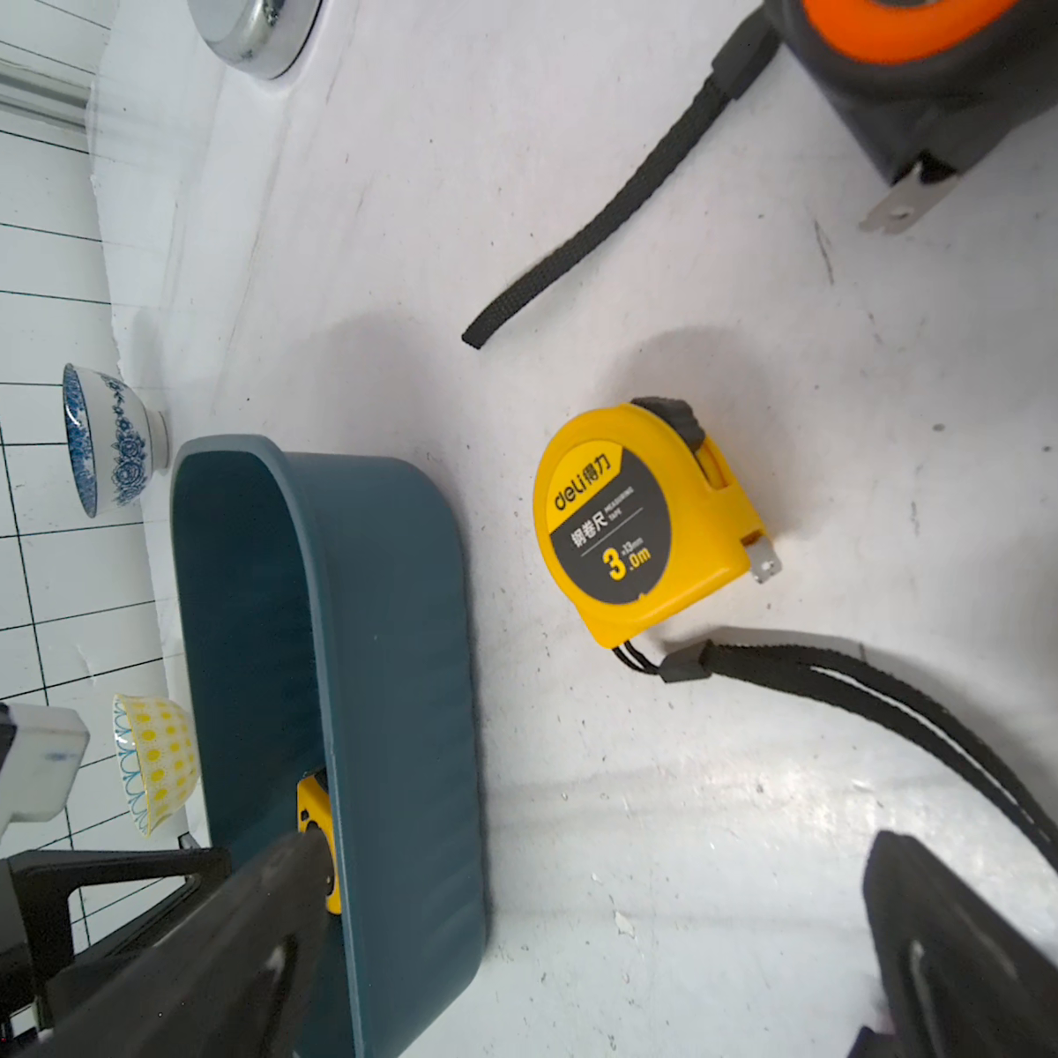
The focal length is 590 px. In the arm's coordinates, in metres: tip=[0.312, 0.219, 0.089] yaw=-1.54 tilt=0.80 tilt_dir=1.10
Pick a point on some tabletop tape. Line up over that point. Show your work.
Tabletop tape: at (645, 523)
Where the gripper would land: (796, 719)
Error right in the image ≈ -0.027 m
Error up in the image ≈ 0.047 m
Image right, in the arm's axes = (cos(yaw), sin(yaw)) = (cos(-1.54), sin(-1.54)) = (0.031, -1.000)
Image up, in the arm's axes = (-sin(yaw), cos(yaw)) = (1.000, 0.031)
Move = error right × image right + error up × image up = -0.027 × (0.031, -1.000) + 0.047 × (1.000, 0.031) = (0.046, 0.028) m
New position = tip + move = (0.312, 0.219) + (0.046, 0.028) = (0.358, 0.247) m
Distance to move = √(0.046² + 0.028²) = 0.054 m
Lined up already (within 0.02 m)? 0.054 ≥ 0.02, so no
